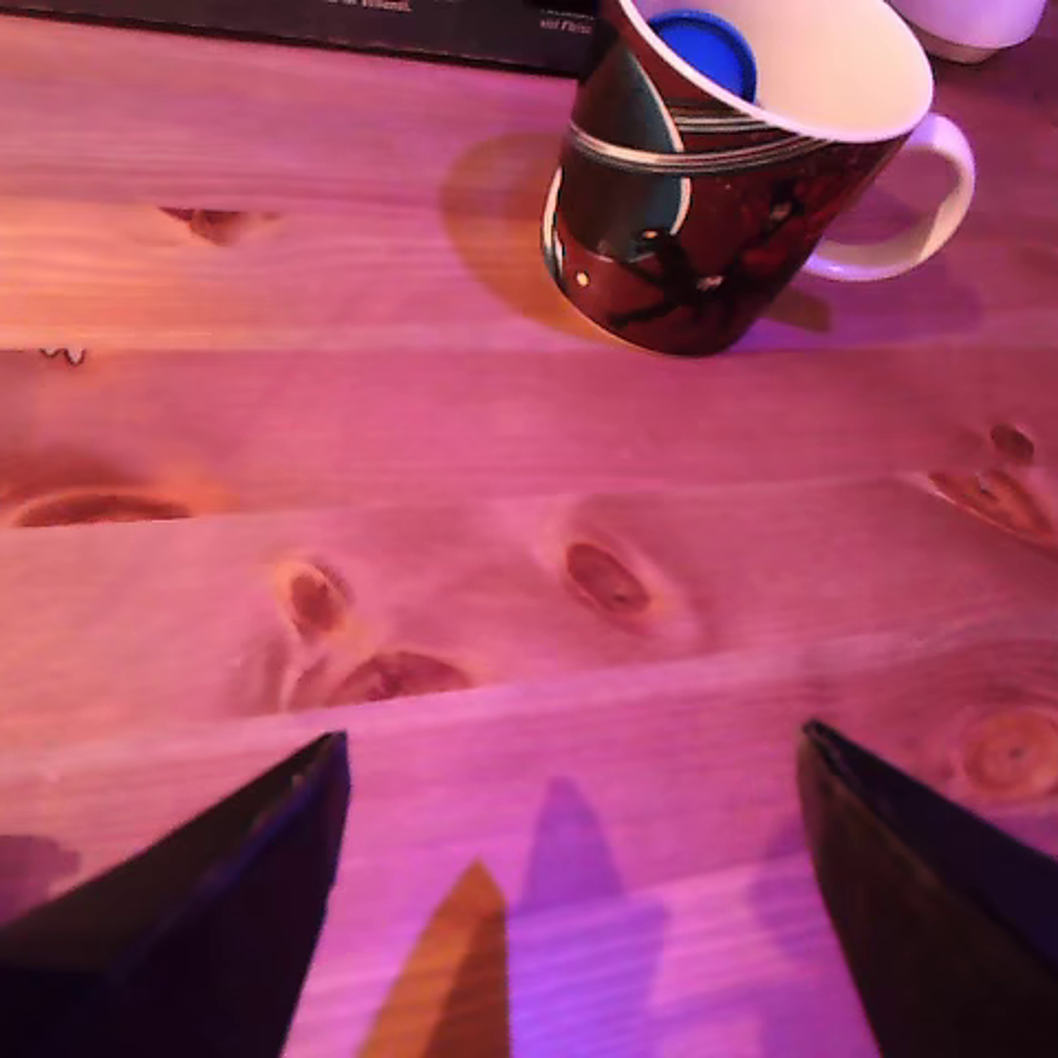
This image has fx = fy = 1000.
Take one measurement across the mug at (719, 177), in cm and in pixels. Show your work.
Real size ≈ 10.6 cm
Endpoints: (554, 177), (973, 177)
Size in pixels = 973 - 554 = 419 px
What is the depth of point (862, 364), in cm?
29.9
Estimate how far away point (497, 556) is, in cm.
22.7
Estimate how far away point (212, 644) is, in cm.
19.7
